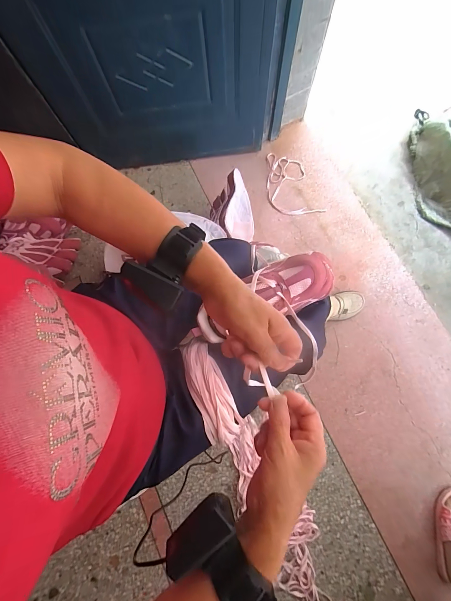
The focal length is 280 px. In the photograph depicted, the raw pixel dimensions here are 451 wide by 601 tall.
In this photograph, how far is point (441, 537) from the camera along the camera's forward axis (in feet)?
2.634

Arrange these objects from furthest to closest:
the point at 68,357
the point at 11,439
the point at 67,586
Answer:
the point at 67,586, the point at 68,357, the point at 11,439

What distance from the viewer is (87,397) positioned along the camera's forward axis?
9.52 inches

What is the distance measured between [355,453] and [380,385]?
22.6 centimetres

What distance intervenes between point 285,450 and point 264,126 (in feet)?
3.658

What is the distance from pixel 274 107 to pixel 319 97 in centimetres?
33.4

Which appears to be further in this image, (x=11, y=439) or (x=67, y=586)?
(x=67, y=586)

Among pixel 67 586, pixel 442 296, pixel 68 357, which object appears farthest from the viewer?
pixel 442 296

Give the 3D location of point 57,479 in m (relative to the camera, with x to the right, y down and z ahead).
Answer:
(-0.110, 0.117, 0.182)

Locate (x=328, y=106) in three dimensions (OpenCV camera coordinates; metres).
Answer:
(0.448, -0.842, 1.209)

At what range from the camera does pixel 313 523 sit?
2.602 ft

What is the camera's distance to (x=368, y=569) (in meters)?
0.795

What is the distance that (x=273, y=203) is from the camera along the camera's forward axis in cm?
104.7

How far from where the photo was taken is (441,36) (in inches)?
41.20

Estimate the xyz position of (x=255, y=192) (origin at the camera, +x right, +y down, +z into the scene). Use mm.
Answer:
(113, -404, 1042)

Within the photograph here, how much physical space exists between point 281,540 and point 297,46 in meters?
1.203

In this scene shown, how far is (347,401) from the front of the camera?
2.917ft

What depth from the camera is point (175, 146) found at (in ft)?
3.640

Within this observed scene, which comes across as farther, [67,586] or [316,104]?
[316,104]

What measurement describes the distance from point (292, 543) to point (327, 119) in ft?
5.139

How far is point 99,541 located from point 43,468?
0.927 m

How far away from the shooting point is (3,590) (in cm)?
15.0

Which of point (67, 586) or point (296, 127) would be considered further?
point (296, 127)
